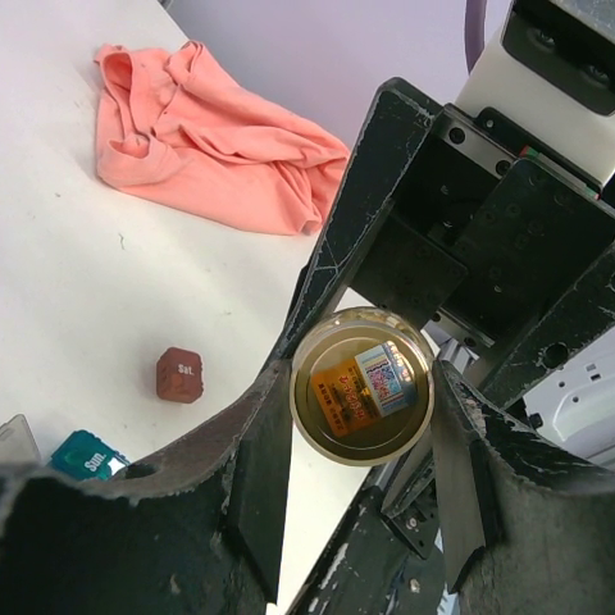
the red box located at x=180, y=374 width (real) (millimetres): 32
